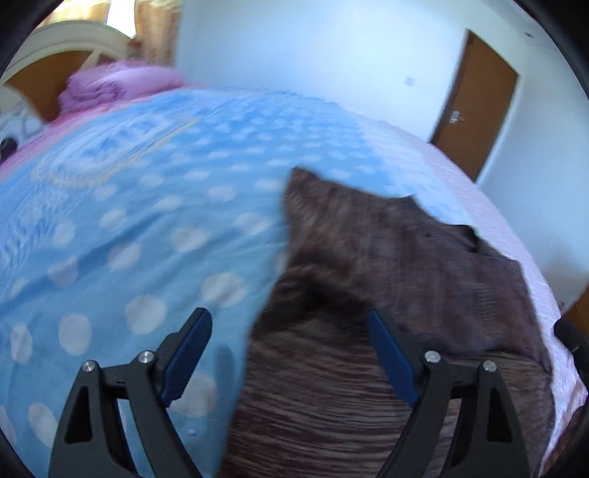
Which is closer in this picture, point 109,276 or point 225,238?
point 109,276

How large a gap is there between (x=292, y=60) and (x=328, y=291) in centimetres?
203.6

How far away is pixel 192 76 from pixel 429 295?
2296 mm

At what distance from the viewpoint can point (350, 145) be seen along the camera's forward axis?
0.412 m

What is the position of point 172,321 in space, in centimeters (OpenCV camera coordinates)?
(-6.8, 4.2, 11.5)

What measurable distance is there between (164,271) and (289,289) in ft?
0.282

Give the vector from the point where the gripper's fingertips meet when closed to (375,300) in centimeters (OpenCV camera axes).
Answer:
(5.5, -0.4, 0.2)

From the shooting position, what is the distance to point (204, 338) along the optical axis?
3.81 inches

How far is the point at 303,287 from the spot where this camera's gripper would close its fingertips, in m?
0.016

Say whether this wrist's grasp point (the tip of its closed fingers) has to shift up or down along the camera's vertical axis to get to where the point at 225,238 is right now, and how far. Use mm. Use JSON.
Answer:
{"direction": "up", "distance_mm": 45}

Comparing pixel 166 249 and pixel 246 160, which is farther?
pixel 246 160

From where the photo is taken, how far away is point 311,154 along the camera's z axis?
1.089ft

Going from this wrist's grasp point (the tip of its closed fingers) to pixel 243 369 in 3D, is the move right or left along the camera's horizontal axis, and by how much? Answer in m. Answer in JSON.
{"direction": "left", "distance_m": 0.023}

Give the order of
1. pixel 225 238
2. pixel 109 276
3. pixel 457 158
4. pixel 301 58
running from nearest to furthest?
1. pixel 109 276
2. pixel 225 238
3. pixel 301 58
4. pixel 457 158

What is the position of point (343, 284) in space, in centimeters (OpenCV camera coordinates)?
(3.3, 2.0, 13.3)

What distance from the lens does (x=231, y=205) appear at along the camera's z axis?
203 millimetres

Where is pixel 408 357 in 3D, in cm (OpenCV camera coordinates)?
(4.4, 3.9, 6.7)

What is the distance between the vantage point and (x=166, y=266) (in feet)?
0.462

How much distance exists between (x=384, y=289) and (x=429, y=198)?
0.276 m

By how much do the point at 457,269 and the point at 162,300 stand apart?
25.5 centimetres

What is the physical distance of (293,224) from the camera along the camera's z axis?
0.622 feet

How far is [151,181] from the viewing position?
0.206 metres

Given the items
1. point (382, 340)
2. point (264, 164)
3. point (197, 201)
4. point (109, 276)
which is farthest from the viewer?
point (264, 164)

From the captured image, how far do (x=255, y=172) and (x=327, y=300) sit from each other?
19.2cm

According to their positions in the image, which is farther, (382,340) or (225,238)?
(225,238)

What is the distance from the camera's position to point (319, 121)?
529mm

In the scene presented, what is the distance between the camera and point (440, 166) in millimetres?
577
